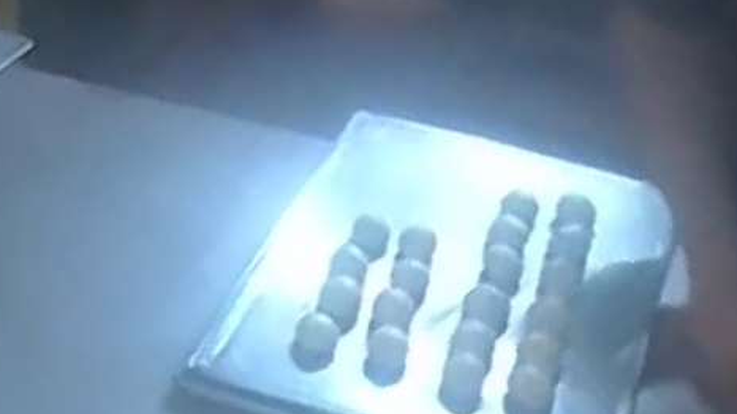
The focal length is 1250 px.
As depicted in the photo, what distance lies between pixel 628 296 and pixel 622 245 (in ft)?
0.213

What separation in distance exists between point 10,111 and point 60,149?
0.369ft

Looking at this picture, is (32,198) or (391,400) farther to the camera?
(32,198)

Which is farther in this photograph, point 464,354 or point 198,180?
point 198,180

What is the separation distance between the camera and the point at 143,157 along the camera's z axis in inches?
48.96

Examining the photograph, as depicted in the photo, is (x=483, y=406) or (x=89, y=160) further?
(x=89, y=160)

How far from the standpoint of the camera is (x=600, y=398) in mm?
1025

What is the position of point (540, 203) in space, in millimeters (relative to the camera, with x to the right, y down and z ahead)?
(162, -4, 1226)

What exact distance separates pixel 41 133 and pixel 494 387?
555 millimetres

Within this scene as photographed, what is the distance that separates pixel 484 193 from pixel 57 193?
1.356 ft

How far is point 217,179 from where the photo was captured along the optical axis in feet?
3.990

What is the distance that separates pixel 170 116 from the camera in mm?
1317

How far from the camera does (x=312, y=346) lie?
102.8cm

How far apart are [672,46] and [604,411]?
0.353 meters

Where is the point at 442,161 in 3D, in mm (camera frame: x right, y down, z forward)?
(73, -45, 1272)

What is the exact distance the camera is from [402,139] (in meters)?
1.312

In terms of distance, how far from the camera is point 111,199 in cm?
118.2

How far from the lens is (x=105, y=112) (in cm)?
132.2

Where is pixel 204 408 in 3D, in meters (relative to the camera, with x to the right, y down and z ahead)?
(-0.130, 0.160, 0.990)

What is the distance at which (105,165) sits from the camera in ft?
4.044

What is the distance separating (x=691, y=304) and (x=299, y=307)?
1.272ft
